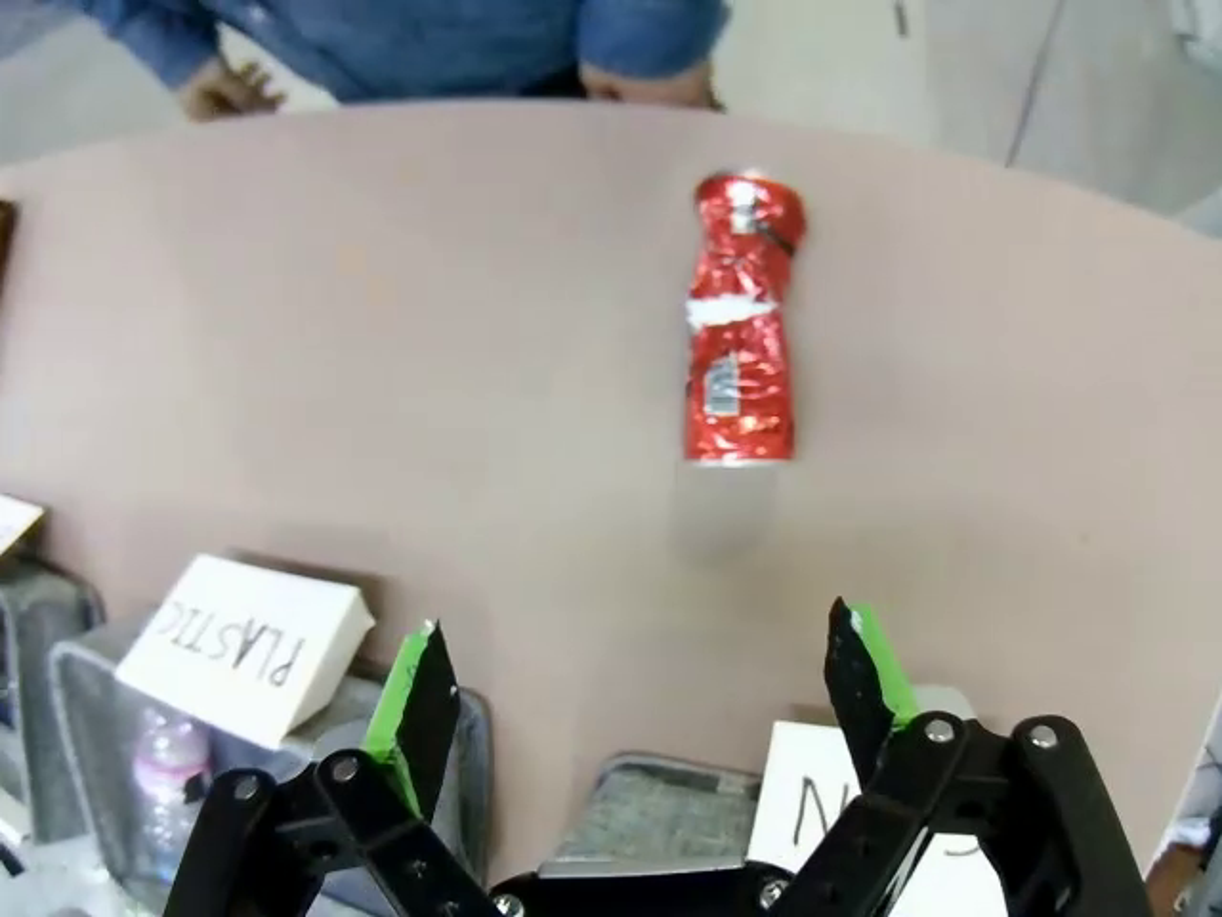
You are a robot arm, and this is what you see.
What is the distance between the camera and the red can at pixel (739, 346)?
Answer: 293 mm
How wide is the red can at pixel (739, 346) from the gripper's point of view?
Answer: 43 mm
